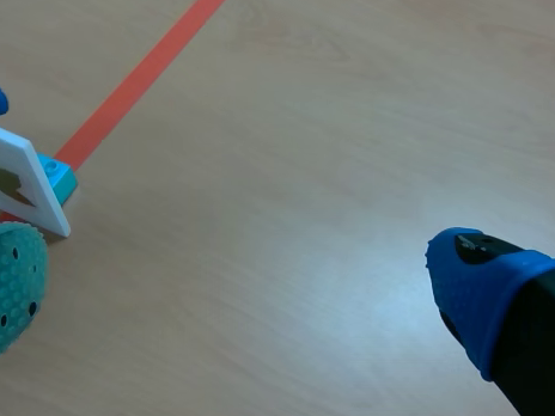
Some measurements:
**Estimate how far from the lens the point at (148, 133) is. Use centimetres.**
34.5 cm

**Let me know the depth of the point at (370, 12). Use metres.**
0.420 m

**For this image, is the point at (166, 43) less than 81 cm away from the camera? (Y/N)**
Y

